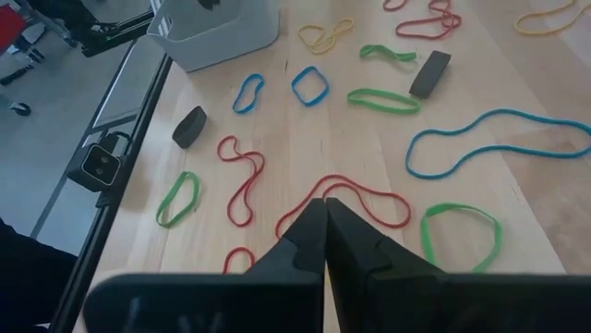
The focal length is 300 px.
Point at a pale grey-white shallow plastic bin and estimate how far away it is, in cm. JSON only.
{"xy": [204, 36], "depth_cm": 44.7}
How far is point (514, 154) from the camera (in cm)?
24.3
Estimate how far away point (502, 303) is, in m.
0.035
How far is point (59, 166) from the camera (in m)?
2.253
